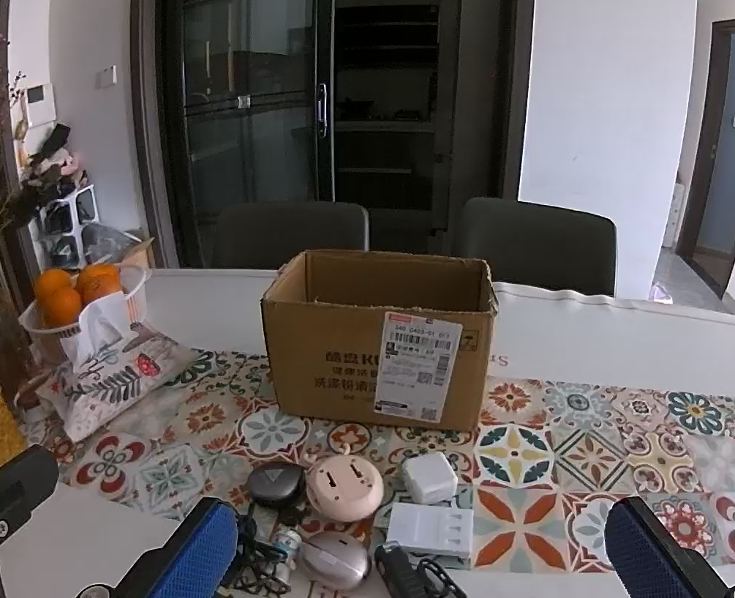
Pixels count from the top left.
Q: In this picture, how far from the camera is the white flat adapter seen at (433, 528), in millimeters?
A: ~359 millimeters
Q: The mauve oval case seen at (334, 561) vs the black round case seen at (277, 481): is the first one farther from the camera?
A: nope
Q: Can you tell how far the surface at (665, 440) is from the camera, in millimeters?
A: ~450 millimeters
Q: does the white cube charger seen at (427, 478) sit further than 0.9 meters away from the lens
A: nope
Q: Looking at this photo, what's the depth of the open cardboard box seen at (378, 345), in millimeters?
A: ~451 millimeters
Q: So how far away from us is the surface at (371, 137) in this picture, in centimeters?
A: ~276.0 centimeters
